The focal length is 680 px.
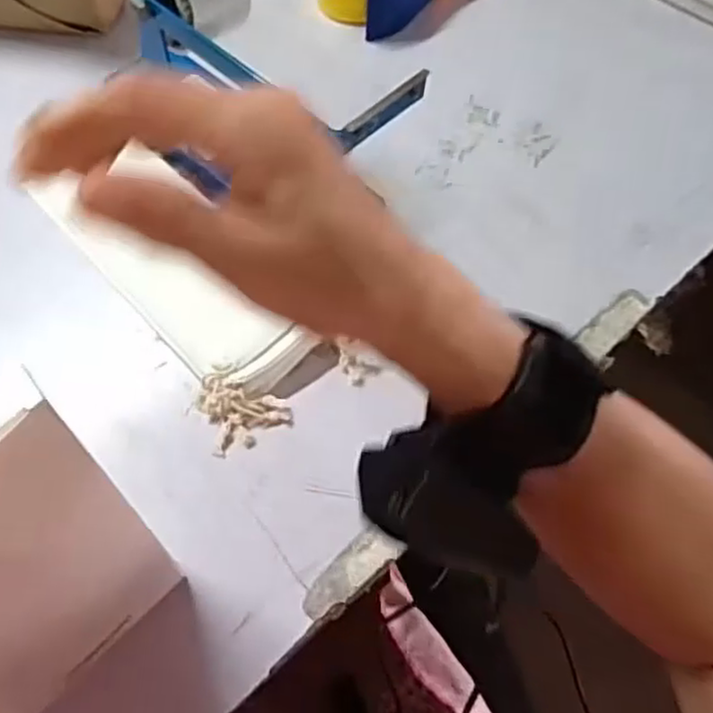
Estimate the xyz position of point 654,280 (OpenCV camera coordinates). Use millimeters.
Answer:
(220, -64, 562)

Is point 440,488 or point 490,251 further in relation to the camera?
point 490,251

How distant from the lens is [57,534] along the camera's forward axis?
26.1 cm

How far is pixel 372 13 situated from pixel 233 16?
0.290m

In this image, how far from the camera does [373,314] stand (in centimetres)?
21.1

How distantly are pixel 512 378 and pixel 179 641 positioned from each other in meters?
0.296

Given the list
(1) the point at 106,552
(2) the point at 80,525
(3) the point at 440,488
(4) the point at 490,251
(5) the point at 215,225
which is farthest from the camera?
(4) the point at 490,251

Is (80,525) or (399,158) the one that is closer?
(80,525)

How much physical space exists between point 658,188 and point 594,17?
0.228m

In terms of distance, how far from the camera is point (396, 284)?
0.213 m

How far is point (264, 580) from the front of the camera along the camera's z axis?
0.451 metres

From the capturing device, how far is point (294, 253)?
0.194 metres

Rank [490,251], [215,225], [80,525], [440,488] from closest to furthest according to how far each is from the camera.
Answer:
1. [215,225]
2. [440,488]
3. [80,525]
4. [490,251]

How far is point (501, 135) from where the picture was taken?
2.067 ft

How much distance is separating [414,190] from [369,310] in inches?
15.87

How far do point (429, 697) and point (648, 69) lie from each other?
0.575 meters

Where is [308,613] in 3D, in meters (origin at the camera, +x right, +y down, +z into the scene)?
(-0.033, 0.149, 0.442)

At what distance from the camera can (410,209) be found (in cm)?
57.9

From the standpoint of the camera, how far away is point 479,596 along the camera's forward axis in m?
0.631

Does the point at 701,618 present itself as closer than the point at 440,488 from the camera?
No

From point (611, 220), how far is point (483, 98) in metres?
0.167

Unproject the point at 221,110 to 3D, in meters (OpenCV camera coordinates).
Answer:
(-0.038, -0.069, 0.179)

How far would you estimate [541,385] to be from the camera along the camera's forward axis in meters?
0.241
